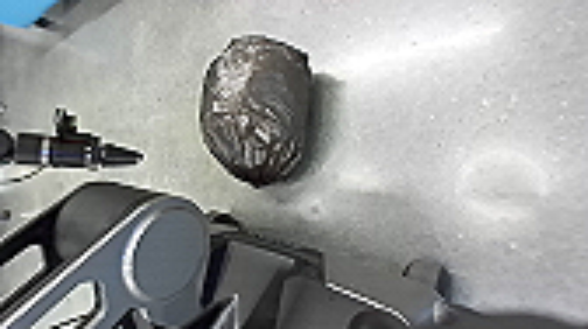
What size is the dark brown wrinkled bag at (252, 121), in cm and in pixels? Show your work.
True size ≈ 32.5 cm
Edge pixels: (244, 178), (264, 40)
Size in pixels = √((264 - 244)² + (178 - 40)²) = 139 px
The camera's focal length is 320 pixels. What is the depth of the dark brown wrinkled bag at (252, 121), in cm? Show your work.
Depth = focal length · true size / size in pixels = 320 · 32.5 / 139 = 74.8 cm
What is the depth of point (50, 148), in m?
0.605
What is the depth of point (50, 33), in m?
1.941
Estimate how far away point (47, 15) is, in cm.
199.2
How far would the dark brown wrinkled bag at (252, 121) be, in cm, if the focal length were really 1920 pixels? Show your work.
Depth = focal length · true size / size in pixels = 1920 · 32.5 / 139 = 448.9 cm
